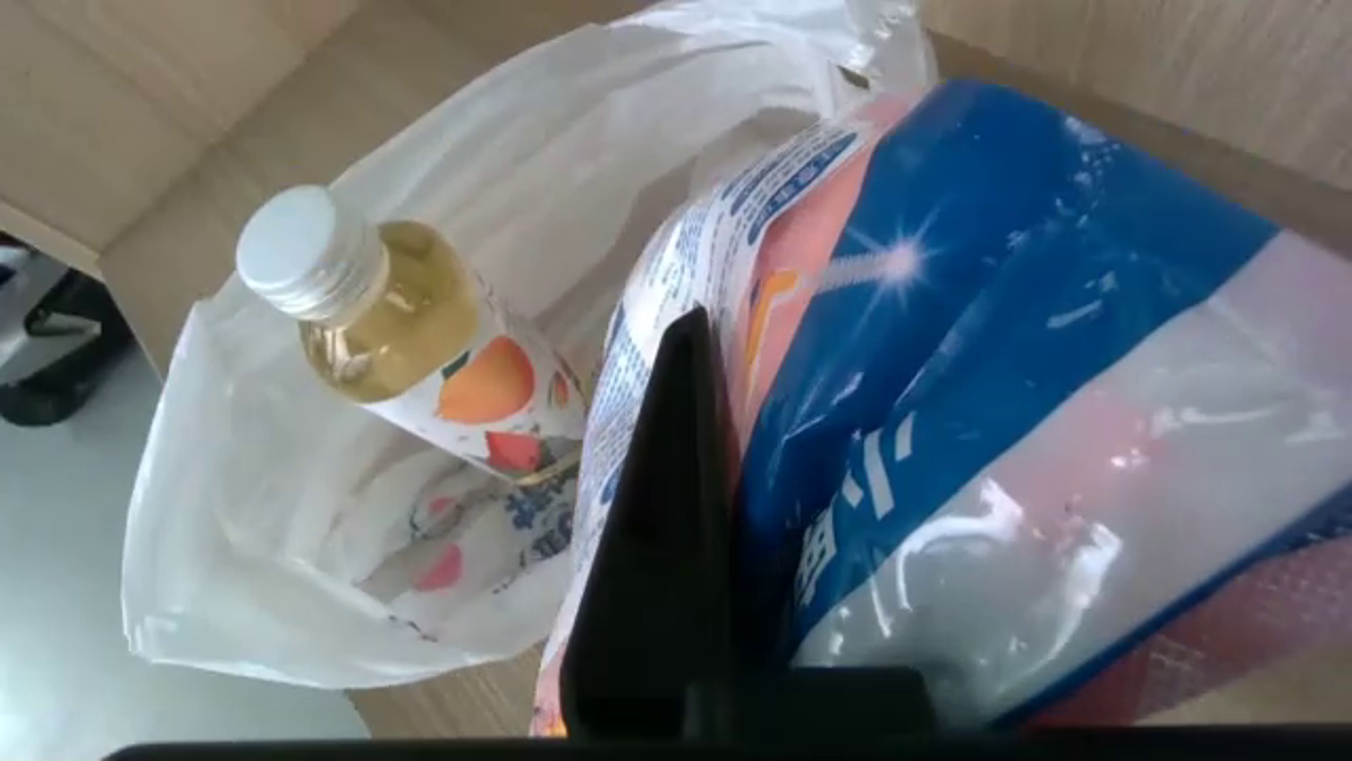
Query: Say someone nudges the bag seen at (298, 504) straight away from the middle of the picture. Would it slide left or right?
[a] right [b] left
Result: [b]
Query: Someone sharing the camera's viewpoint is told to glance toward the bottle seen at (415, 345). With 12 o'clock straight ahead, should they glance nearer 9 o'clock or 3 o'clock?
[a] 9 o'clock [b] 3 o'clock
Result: [a]
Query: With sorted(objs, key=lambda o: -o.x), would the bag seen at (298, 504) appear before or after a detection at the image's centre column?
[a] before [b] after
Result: [b]
